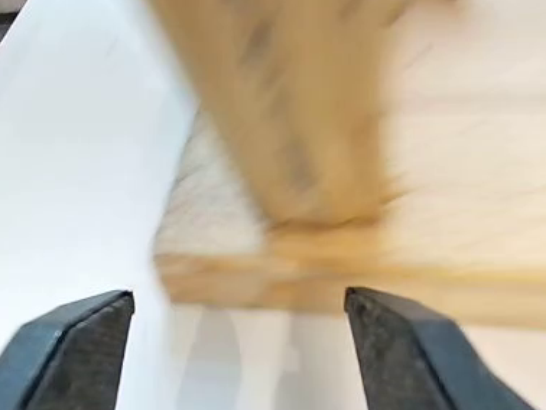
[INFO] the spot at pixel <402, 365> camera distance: 3in
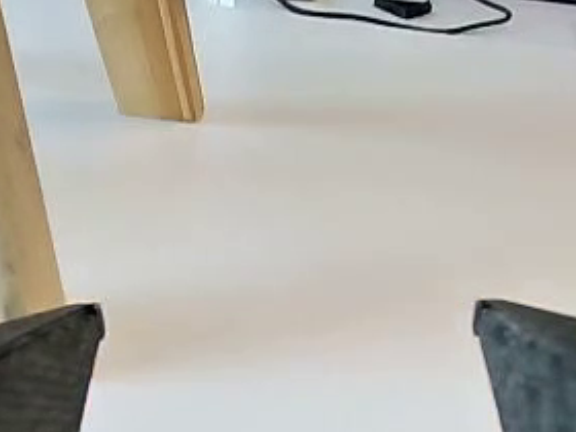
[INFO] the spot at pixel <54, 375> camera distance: 3in
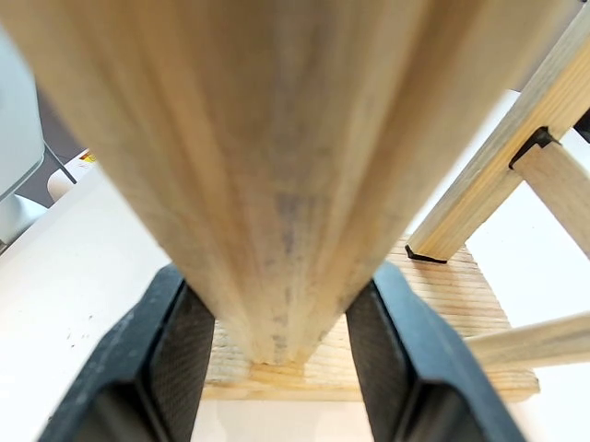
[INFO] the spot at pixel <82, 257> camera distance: 8in
